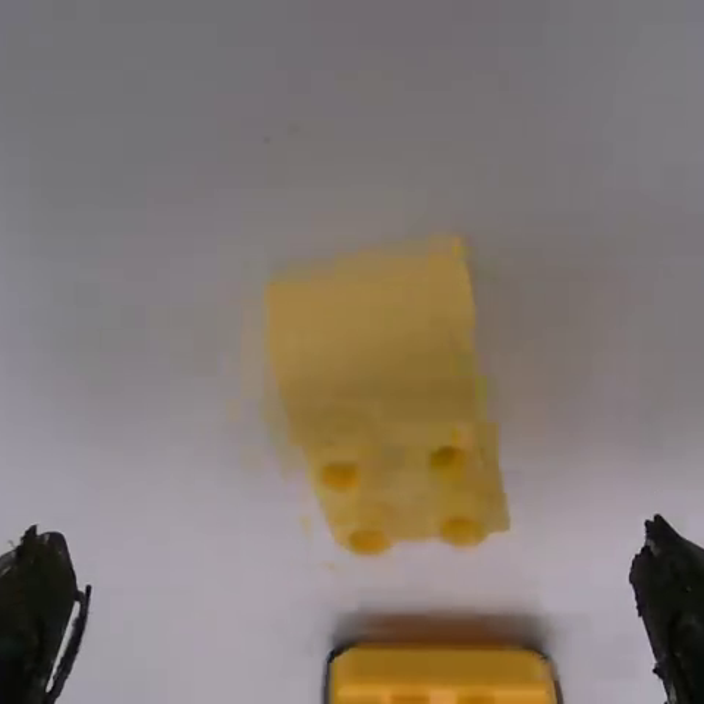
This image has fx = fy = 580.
1. Is the yellow block @ (368, 673) within a radius of 100 mm around the gripper fingertips?
Yes.
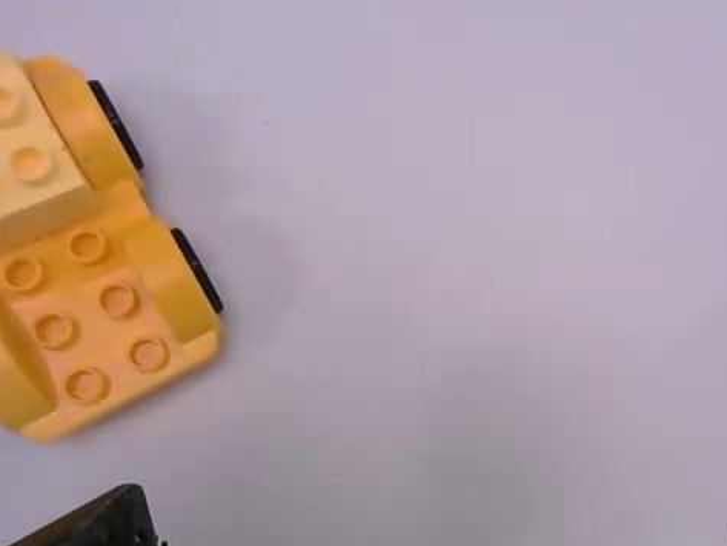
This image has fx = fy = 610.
2. Is the pale yellow block @ (19, 188) within a radius of 80 mm around the gripper fingertips?
No.
